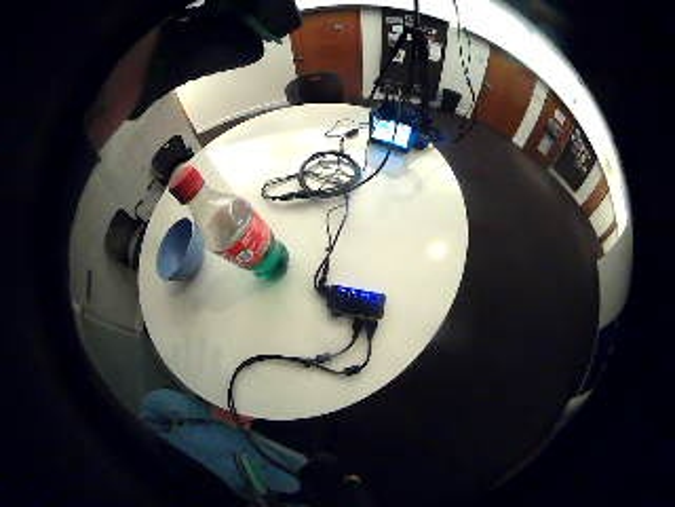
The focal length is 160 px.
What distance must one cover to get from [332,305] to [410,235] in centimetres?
20.4

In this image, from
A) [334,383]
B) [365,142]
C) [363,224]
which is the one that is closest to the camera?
[334,383]

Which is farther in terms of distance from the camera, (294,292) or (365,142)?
(365,142)

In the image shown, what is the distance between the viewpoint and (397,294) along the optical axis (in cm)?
26.3

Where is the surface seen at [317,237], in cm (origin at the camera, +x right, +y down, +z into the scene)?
(-5.0, -1.3, 31.7)

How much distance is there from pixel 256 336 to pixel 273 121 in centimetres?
83.5

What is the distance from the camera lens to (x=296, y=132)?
1.681ft

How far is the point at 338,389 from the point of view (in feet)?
0.65

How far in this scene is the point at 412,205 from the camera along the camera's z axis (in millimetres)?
342

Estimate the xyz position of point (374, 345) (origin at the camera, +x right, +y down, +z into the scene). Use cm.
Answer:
(5.2, 16.5, 23.0)

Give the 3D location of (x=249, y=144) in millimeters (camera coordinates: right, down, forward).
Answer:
(-368, -396, 509)

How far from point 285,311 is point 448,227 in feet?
1.23

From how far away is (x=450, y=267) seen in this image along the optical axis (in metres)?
0.28

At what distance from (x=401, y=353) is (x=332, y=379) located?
12.1cm

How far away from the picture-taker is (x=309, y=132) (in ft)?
1.66

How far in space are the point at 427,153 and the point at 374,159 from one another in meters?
0.19

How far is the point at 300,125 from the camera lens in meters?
0.53

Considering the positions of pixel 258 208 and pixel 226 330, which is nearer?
pixel 226 330

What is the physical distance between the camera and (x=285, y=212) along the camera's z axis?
349 millimetres

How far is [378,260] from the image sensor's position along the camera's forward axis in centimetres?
29.1

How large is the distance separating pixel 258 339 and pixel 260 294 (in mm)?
83

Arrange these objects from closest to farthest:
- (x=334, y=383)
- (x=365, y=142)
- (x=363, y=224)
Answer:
(x=334, y=383)
(x=363, y=224)
(x=365, y=142)

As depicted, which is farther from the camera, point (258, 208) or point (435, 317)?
point (258, 208)
